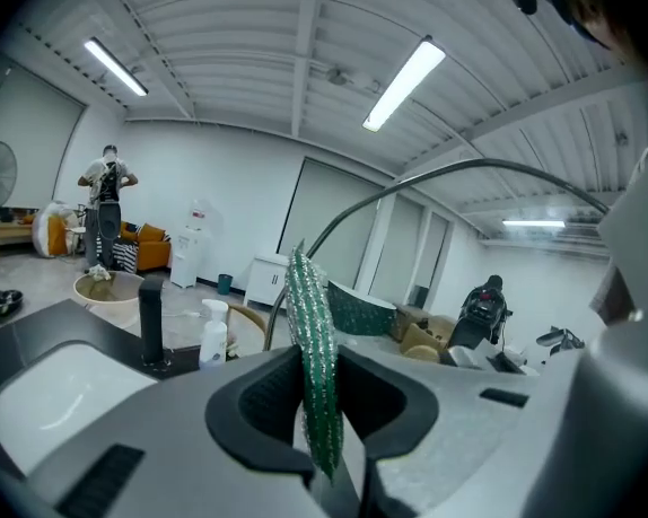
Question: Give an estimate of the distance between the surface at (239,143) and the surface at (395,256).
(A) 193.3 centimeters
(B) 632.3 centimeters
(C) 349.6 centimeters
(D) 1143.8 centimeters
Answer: C

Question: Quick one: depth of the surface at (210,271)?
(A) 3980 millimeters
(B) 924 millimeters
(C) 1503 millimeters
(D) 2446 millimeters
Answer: D

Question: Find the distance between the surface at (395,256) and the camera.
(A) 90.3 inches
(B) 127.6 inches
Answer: B

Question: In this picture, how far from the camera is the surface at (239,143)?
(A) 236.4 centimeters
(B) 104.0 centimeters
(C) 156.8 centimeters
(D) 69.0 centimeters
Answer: A

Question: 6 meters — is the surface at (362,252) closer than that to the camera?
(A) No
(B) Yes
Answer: B

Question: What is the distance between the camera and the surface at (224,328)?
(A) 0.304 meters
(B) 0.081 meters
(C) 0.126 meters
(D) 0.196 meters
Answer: A

